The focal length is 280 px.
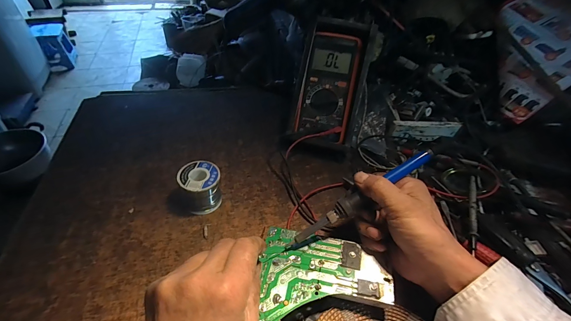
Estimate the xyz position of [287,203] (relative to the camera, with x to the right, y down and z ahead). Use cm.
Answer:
(0.3, 6.1, 39.3)

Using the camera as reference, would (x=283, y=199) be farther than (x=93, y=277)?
Yes

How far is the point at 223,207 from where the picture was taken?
0.377m

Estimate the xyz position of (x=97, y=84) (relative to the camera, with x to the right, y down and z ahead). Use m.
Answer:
(-1.462, -0.593, 2.140)

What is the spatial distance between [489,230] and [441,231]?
15.5 cm

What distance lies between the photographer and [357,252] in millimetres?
304

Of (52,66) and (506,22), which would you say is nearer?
(506,22)

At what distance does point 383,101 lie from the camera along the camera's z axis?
55.4cm

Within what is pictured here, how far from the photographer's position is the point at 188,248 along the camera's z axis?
0.331m

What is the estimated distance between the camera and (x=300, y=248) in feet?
1.021

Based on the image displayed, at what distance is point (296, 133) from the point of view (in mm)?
460

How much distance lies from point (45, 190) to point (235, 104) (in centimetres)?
33.4

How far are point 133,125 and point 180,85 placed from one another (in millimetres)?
1640

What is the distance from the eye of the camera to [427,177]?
0.459m

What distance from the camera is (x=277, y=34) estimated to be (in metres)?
1.120

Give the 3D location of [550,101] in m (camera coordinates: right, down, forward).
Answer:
(0.474, -0.105, 0.495)

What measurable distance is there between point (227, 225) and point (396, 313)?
0.218m

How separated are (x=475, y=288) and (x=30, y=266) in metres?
0.444

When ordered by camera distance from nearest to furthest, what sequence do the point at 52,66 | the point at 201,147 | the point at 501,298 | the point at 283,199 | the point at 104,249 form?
1. the point at 501,298
2. the point at 104,249
3. the point at 283,199
4. the point at 201,147
5. the point at 52,66

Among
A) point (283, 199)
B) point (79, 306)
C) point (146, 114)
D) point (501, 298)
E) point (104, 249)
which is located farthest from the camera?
point (146, 114)

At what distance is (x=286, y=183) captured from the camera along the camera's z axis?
1.378 feet

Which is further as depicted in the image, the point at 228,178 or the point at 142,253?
the point at 228,178

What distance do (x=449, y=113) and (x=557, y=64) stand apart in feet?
0.727
